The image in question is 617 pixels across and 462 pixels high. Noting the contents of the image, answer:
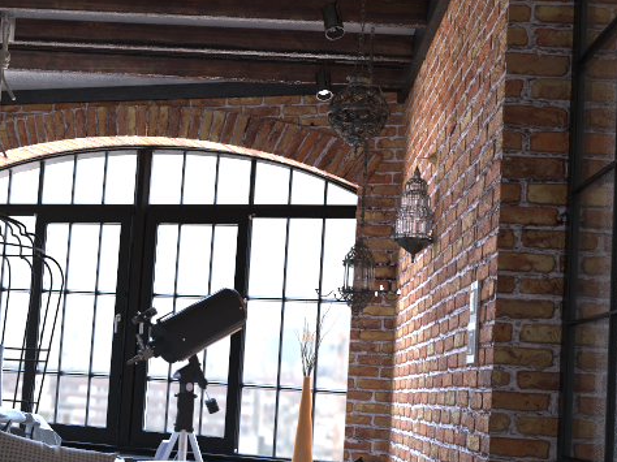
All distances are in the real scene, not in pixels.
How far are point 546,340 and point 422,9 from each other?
230cm

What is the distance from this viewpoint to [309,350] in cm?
4467

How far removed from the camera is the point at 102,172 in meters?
45.3

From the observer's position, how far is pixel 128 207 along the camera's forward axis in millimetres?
7153

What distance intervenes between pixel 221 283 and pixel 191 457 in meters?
38.5

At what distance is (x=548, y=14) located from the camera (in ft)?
11.5

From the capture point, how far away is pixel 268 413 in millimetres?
44388

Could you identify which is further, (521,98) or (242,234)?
(242,234)

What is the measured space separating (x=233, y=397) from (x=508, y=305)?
362 cm

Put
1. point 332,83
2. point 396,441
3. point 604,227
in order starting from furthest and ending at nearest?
point 332,83 → point 396,441 → point 604,227

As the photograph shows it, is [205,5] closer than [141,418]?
Yes

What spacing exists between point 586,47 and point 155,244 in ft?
13.5

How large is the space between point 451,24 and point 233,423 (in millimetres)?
2954

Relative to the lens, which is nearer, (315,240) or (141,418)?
(141,418)

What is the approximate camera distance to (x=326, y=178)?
6.77 meters

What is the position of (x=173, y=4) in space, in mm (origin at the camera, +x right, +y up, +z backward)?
(-609, 1020, -5222)

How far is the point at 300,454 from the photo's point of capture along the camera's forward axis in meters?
6.34

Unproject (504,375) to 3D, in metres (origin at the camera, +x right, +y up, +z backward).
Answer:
(0.56, -0.41, -3.34)

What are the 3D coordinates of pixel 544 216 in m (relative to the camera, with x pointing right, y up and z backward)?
(0.68, 0.04, -3.41)

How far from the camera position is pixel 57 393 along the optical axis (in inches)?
280

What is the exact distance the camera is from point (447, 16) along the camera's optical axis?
16.1 ft

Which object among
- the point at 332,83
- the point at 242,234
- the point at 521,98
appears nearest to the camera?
the point at 521,98

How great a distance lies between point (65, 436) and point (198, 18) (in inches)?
119
